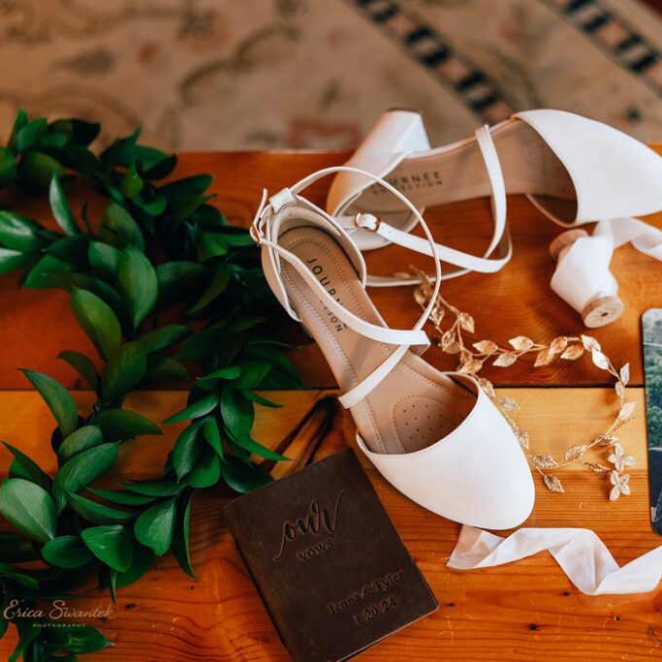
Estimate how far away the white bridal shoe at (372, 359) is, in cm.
79.1
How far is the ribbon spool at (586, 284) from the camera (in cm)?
82.0
